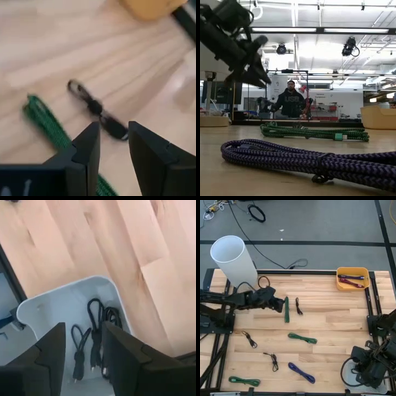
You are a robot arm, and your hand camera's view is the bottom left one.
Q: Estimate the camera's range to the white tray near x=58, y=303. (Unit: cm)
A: 30.4 cm
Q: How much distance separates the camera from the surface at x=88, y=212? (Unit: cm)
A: 27.5 cm
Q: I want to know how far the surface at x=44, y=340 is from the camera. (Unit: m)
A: 0.074 m
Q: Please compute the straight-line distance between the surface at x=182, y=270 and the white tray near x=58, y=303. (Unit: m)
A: 0.202 m
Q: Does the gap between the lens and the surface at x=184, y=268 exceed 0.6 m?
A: No
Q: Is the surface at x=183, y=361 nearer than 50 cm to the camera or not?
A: Yes
